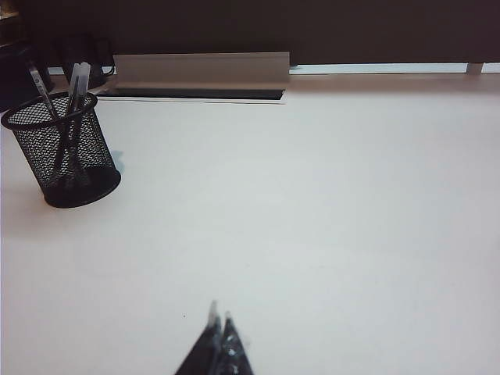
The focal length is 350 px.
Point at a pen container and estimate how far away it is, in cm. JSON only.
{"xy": [65, 148], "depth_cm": 35.3}
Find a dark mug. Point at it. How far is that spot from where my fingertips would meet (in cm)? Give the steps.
Where the fingertips would meet: pixel (221, 324), depth ≈ 9.6 cm
Dark mug: pixel (82, 47), depth ≈ 70.4 cm
Ahead = object depth - fingertip depth = 70.4 - 9.6 = 60.8 cm
Right of the fingertips ≈ -33.0 cm
Down from the fingertips ≈ -31.1 cm
Straight-line distance = √(ahead² + right² + down²) = √(60.8² + (-33.0)² + (-31.1)²) = 75.8 cm
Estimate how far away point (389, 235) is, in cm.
30.7
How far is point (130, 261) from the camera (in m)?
0.307
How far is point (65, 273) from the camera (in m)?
0.301
